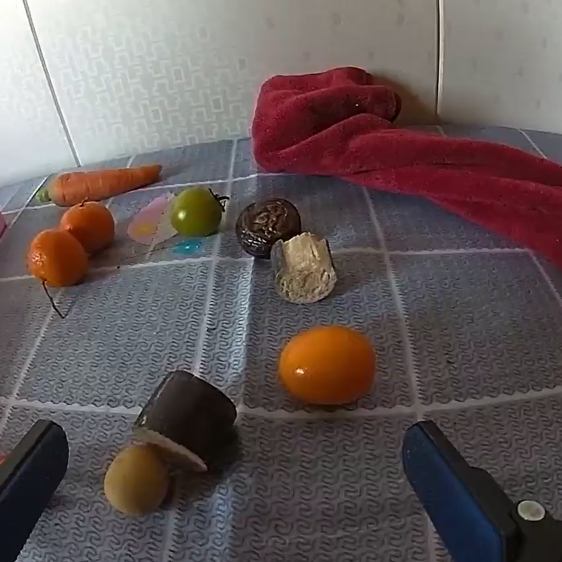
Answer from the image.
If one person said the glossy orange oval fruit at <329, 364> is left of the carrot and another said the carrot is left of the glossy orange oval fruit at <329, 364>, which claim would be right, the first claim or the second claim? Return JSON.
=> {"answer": "the second claim"}
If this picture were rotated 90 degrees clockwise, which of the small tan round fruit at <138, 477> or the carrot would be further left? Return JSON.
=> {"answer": "the small tan round fruit"}
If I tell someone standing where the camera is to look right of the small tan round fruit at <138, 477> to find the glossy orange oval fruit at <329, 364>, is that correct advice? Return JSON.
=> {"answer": "yes"}
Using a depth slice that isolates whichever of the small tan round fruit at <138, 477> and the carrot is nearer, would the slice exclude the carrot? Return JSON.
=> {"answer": "yes"}
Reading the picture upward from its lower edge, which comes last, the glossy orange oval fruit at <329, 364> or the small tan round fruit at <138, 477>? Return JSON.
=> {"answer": "the glossy orange oval fruit"}
